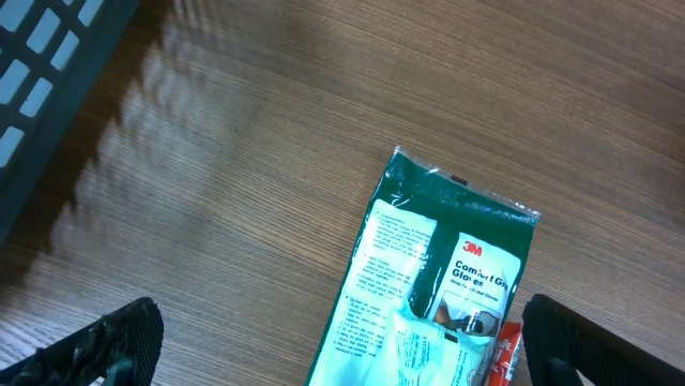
fingertips → the package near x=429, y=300: 7.4 inches.
